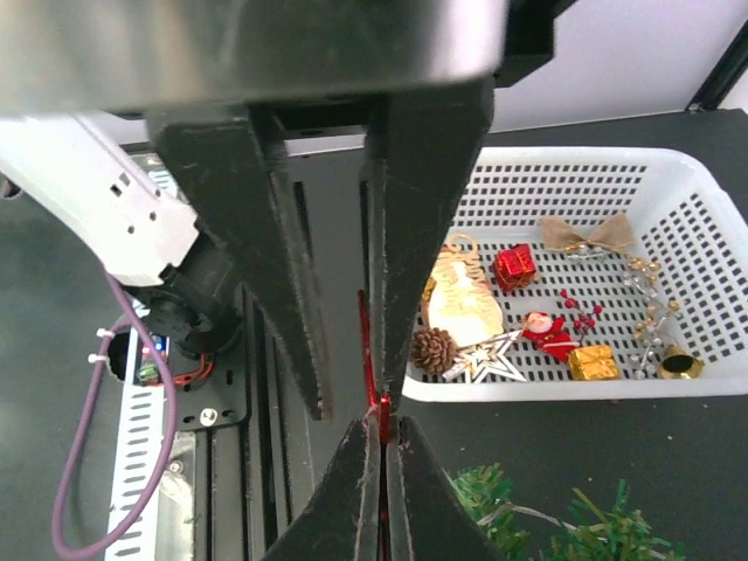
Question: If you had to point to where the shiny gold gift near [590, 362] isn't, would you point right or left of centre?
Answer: Left

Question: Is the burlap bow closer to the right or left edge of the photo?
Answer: Right

